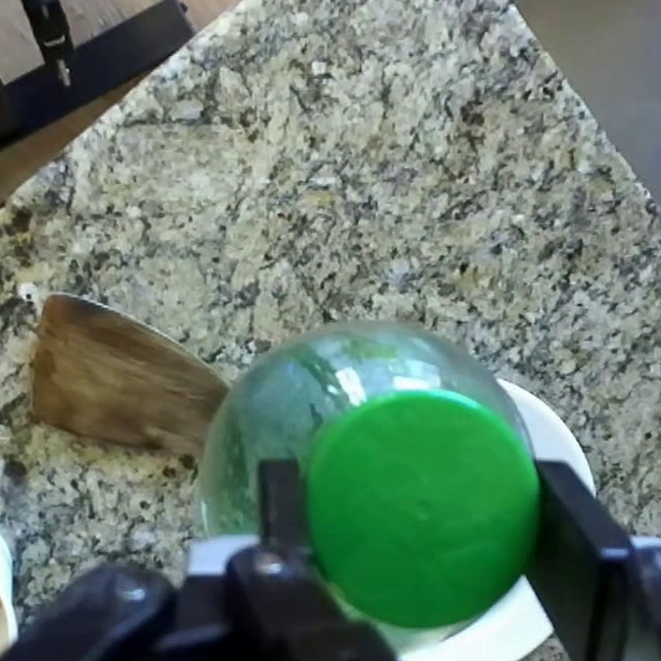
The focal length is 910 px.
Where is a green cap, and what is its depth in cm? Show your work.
Position in the image: (422, 493)
Edge pixels: (422, 391), (422, 626)
Size in the image = 626 − 391 = 235 px
Physical size ≈ 4.0 cm
Distance = focal length × physical size / size in the image = 910 × 4.0 / 235 = 15.5 cm
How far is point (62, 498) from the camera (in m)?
0.524
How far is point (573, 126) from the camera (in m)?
0.540
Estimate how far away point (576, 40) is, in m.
0.699
